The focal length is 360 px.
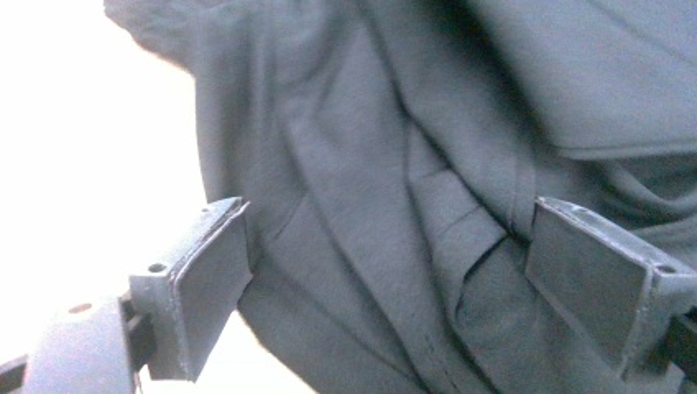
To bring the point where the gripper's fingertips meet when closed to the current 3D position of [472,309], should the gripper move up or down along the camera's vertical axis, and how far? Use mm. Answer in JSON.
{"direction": "down", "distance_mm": 33}

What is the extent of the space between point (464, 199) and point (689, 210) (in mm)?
77

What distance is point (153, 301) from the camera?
70mm

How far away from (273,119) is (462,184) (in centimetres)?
9.0

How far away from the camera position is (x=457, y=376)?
13.2 centimetres

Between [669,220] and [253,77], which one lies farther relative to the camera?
[253,77]

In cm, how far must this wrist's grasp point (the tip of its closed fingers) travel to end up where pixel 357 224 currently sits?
3.9

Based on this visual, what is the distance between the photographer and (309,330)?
0.506 feet

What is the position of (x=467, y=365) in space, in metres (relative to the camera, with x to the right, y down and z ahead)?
(0.044, 0.063, 0.133)

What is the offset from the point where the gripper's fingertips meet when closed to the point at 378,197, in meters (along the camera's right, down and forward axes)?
(0.004, -0.007, 0.044)

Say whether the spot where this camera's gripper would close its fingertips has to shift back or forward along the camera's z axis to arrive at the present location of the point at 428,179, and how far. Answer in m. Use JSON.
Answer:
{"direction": "forward", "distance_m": 0.037}

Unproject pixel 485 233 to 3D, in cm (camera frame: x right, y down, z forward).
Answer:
(4.9, 1.3, 12.7)

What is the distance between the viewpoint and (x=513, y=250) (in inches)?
5.09

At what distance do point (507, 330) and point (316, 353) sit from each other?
0.08 m

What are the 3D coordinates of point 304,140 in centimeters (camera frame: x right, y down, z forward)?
(-2.0, -2.6, 16.2)

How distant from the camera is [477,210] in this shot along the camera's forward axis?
0.446 ft

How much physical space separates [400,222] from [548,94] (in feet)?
0.24

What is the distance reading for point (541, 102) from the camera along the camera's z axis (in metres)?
0.13

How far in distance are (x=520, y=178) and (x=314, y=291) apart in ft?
0.31

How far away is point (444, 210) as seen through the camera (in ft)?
0.46

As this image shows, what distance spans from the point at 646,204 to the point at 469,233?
63mm

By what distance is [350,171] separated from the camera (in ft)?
0.52

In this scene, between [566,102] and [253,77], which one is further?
[253,77]

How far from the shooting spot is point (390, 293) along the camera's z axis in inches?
5.51
